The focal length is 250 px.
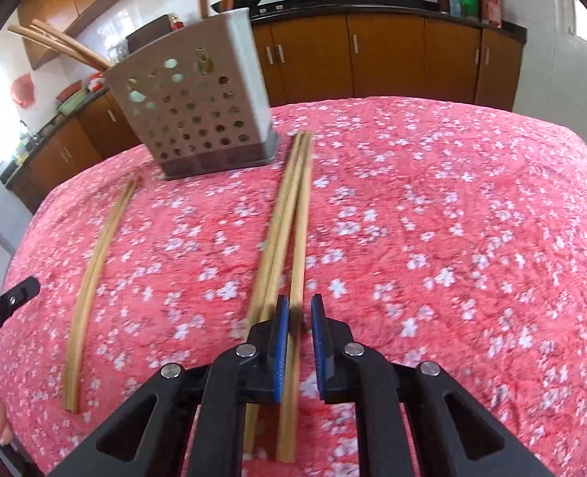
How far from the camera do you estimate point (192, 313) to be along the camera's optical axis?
0.14m

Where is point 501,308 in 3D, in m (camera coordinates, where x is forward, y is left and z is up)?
(0.103, -0.123, -0.041)

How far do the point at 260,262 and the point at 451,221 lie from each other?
0.14 meters

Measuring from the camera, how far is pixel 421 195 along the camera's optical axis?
0.550ft

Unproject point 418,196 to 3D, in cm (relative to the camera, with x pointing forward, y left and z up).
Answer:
(16.8, -9.4, 3.2)

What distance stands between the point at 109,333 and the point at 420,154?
306mm

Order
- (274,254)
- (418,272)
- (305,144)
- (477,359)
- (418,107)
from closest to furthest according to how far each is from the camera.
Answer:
(477,359) → (418,272) → (274,254) → (305,144) → (418,107)

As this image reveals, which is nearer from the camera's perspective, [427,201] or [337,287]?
[337,287]

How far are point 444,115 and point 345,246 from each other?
0.803ft

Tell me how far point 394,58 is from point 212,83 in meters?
1.31

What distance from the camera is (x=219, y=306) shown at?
0.466ft

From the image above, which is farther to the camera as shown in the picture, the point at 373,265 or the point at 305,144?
the point at 305,144

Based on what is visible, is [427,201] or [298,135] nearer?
[427,201]

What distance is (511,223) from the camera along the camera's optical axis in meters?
0.13

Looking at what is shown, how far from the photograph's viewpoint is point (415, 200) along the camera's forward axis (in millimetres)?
166

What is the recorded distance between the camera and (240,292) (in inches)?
5.74

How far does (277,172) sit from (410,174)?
0.12m

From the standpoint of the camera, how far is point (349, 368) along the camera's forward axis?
7.1 cm

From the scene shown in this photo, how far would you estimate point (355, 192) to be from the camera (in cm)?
18.0

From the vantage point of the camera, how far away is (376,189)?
0.18 meters

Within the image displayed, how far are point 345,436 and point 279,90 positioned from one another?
143.4 cm

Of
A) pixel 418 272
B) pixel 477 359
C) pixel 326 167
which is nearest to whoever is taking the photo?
pixel 477 359

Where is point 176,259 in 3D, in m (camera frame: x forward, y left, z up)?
(0.170, 0.088, -0.015)
